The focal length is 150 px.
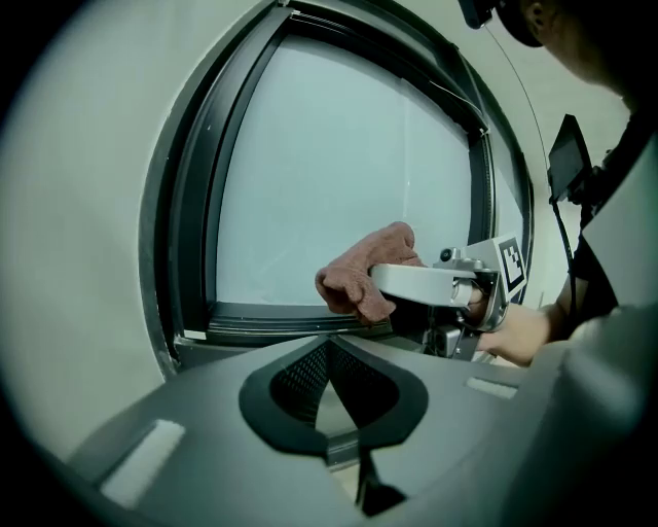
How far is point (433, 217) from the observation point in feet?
1.356

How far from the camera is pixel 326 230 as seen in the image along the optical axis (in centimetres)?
31.1

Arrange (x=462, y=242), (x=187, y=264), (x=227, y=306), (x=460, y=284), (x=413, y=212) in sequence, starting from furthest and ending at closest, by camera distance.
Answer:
(x=462, y=242) → (x=413, y=212) → (x=227, y=306) → (x=187, y=264) → (x=460, y=284)

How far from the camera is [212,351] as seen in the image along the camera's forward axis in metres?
0.197

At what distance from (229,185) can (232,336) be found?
0.255 meters

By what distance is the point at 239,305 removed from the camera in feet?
0.866

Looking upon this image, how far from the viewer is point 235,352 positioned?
0.678 ft

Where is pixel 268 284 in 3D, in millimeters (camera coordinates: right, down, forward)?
(-117, 45, 287)

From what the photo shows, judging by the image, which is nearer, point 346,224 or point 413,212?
point 346,224

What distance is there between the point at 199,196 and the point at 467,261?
32.1cm

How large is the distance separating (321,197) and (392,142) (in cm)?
26.1

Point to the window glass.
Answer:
(329, 176)

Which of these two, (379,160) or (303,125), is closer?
(303,125)

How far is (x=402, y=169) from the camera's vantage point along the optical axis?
35.4 cm

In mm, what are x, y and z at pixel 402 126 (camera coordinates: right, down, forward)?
(209, -390, 338)

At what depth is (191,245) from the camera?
15.8cm

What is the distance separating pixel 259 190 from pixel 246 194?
25mm

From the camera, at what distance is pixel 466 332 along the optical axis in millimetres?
126
